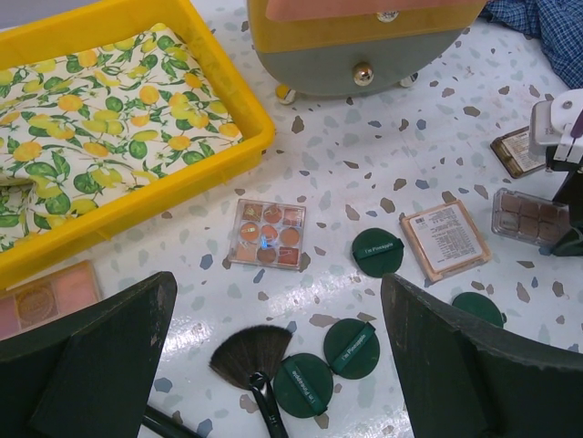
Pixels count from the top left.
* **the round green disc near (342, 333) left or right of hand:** right
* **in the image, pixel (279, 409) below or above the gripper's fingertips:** below
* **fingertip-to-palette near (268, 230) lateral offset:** left by 2.0 cm
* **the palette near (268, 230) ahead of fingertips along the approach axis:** 15.1 cm
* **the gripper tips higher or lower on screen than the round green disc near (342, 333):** higher
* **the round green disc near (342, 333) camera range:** 32.7 cm
